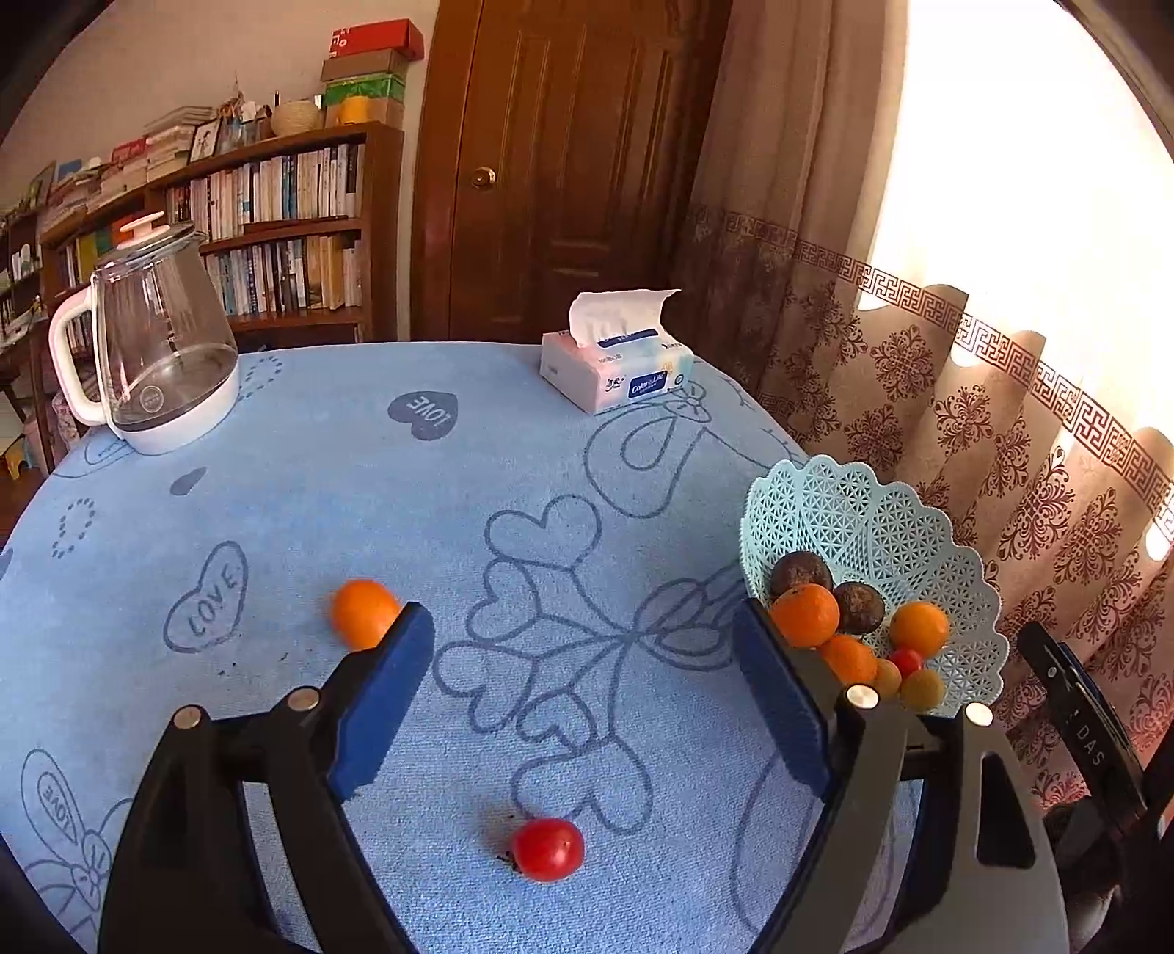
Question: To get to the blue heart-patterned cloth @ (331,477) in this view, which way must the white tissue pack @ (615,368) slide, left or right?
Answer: Left

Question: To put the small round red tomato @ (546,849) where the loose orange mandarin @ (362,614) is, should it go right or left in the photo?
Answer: Left

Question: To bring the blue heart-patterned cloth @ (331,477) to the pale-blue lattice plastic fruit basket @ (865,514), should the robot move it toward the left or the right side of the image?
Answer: Right

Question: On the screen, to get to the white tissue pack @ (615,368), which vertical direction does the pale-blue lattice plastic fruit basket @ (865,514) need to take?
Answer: Up

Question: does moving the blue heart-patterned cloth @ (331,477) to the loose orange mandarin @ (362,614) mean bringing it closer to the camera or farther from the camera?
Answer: Closer

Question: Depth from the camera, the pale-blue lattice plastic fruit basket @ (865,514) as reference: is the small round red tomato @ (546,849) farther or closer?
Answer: Closer

